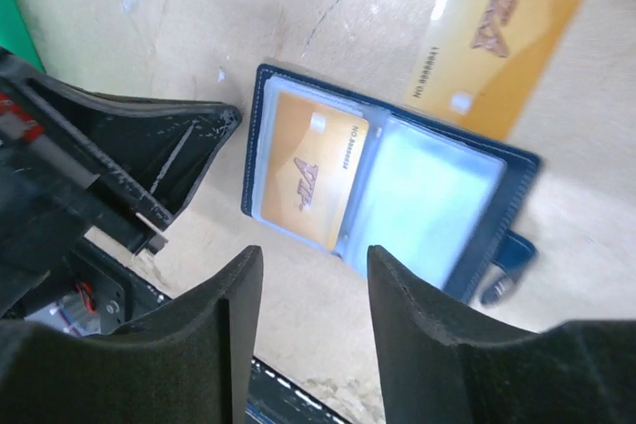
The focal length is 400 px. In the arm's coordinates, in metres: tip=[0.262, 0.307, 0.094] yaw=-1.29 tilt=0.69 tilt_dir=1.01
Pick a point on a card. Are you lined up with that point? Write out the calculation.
Card: pixel (320, 133)
Where the gripper would land if lowered vertically: (386, 191)
Error right in the picture ≈ -0.039 m
Error up in the picture ≈ 0.028 m
Picture right, in the arm's axes = (cos(yaw), sin(yaw)) = (cos(-1.29), sin(-1.29)) = (0.277, -0.961)
Picture up, in the arm's axes = (-sin(yaw), cos(yaw)) = (0.961, 0.277)
Move = error right · picture right + error up · picture up = -0.039 · (0.277, -0.961) + 0.028 · (0.961, 0.277) = (0.016, 0.045) m
New position = tip + move = (0.262, 0.307) + (0.016, 0.045) = (0.278, 0.352) m
Length of the move = √(0.016² + 0.045²) = 0.048 m
Lined up (within 0.02 m)? 0.048 ≥ 0.02, so no
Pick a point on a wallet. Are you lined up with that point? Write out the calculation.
Wallet: pixel (368, 176)
Where the gripper would land if lowered vertically: (386, 191)
Error right in the picture ≈ -0.010 m
Error up in the picture ≈ 0.007 m
Picture right, in the arm's axes = (cos(yaw), sin(yaw)) = (cos(-1.29), sin(-1.29)) = (0.277, -0.961)
Picture up, in the arm's axes = (-sin(yaw), cos(yaw)) = (0.961, 0.277)
Move = error right · picture right + error up · picture up = -0.010 · (0.277, -0.961) + 0.007 · (0.961, 0.277) = (0.004, 0.012) m
New position = tip + move = (0.262, 0.307) + (0.004, 0.012) = (0.266, 0.319) m
Length of the move = √(0.004² + 0.012²) = 0.013 m
Lined up (within 0.02 m)? 0.013 < 0.02, so yes
